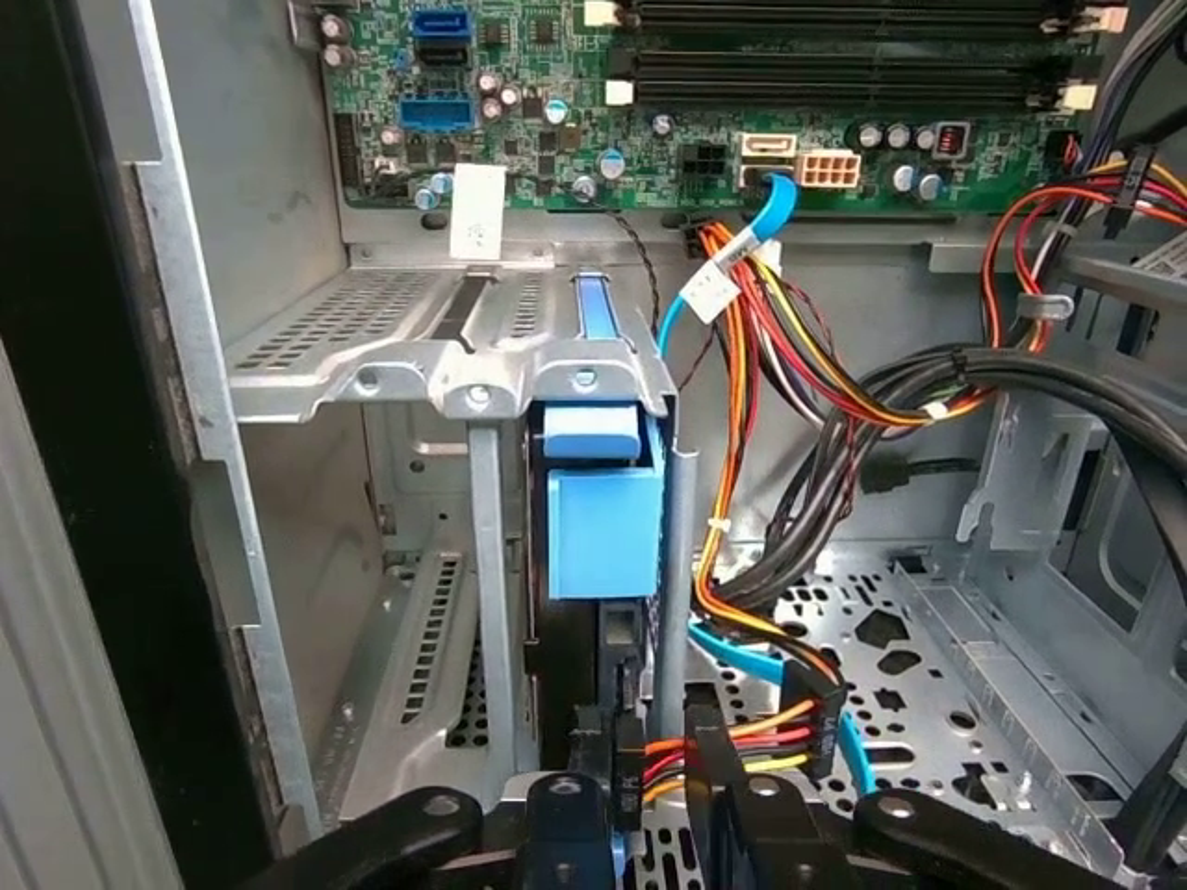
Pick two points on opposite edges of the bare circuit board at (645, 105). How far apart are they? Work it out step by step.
True span ≈ 24.2 cm
Edge pixels: (328, 103), (1077, 110)
Span in pixels = √((1077 - 328)² + (110 - 103)²) = 749 px
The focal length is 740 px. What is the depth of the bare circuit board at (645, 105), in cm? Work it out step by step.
Depth = focal length × true span / span in pixels = 740 × 24.2 / 749 = 23.9 cm
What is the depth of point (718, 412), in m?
0.29
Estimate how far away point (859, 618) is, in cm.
29.1
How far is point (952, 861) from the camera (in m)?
0.09
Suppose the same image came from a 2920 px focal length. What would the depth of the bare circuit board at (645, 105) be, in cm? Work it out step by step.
Depth = focal length × true span / span in pixels = 2920 × 24.2 / 749 = 94.3 cm
